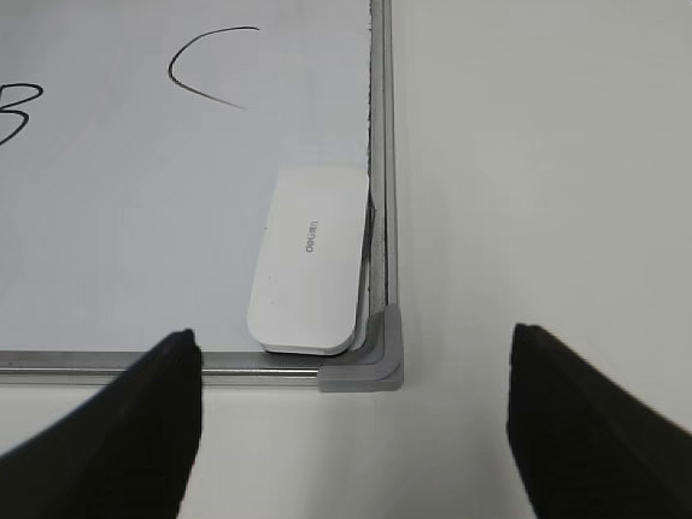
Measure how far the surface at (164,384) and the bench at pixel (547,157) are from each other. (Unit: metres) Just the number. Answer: 0.38
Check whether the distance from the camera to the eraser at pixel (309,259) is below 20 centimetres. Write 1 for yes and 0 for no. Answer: 0
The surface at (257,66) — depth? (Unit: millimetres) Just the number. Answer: 487
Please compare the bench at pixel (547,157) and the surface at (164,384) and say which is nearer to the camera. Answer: surface at (164,384)
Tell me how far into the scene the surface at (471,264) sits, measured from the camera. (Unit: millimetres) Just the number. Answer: 374
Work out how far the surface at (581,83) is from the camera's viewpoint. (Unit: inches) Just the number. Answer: 18
